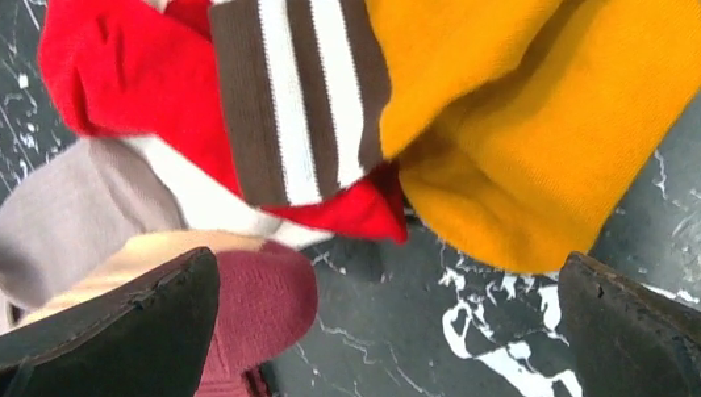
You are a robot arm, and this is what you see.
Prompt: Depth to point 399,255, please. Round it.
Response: Depth: 23 cm.

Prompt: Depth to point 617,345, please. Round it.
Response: Depth: 11 cm.

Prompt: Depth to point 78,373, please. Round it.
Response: Depth: 9 cm.

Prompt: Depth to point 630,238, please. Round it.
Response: Depth: 19 cm.

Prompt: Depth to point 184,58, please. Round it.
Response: Depth: 20 cm.

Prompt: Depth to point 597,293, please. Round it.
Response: Depth: 12 cm.

